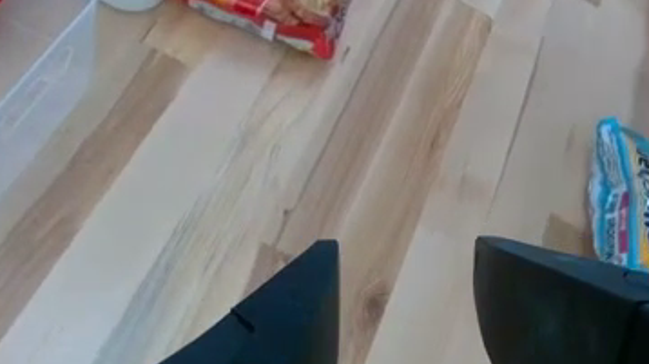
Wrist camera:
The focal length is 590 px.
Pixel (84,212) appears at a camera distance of 33.3cm.
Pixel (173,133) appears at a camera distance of 36.6cm.
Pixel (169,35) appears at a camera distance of 39.4cm.
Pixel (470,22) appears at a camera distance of 47.2cm.
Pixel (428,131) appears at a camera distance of 41.7cm.
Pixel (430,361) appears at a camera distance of 34.9cm.
